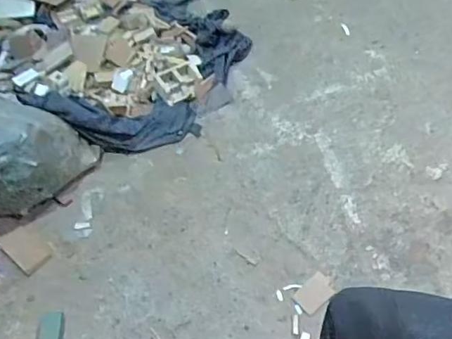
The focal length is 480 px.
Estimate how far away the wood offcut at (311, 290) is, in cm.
135.4
